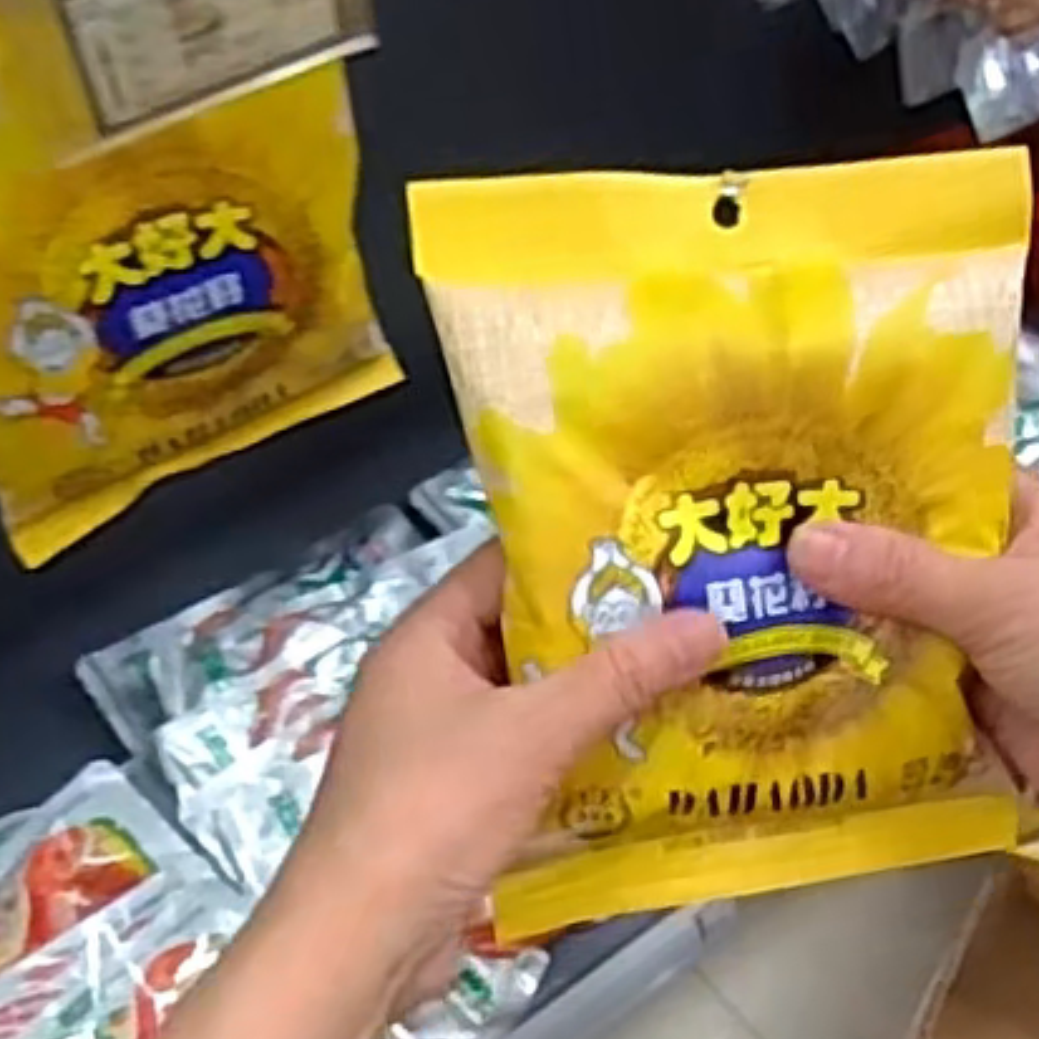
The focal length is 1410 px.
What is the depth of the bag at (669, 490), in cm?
37.1
